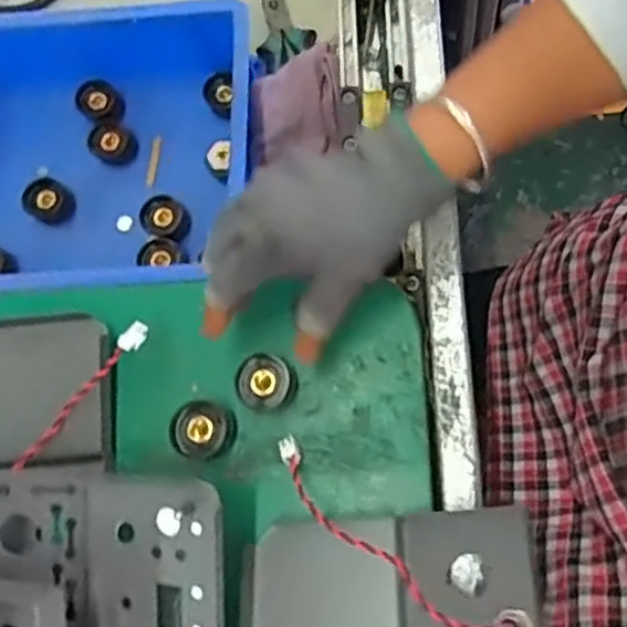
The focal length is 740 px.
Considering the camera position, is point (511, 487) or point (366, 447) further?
point (511, 487)

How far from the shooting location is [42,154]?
57.8 centimetres

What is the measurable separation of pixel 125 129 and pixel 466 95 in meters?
0.30

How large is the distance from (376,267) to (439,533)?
0.472ft

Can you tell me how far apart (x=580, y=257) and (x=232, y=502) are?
0.32 m

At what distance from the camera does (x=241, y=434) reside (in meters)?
0.43

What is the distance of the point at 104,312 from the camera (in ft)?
1.51

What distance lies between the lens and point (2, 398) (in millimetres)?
448

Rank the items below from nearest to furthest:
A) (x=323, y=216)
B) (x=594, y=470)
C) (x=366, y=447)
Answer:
1. (x=323, y=216)
2. (x=366, y=447)
3. (x=594, y=470)

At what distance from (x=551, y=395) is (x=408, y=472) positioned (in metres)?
0.24

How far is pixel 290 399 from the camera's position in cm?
43.5

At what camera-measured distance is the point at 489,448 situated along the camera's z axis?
64.6 centimetres

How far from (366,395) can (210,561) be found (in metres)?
0.12

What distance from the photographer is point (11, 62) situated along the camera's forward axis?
0.57 m

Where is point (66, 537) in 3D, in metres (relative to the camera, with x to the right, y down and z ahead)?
(-0.122, 0.110, 0.408)

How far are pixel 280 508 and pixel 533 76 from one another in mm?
269

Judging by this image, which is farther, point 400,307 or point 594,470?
point 594,470

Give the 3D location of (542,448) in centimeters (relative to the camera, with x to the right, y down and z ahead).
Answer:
(19.6, 11.2, 62.8)

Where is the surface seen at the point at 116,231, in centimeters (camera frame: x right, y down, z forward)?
(-14.3, -6.3, 56.0)

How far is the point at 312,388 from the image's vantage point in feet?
1.43

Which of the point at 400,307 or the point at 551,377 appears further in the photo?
the point at 551,377

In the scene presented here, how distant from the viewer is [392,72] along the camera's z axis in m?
0.52

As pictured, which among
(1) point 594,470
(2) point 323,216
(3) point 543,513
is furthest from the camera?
(3) point 543,513
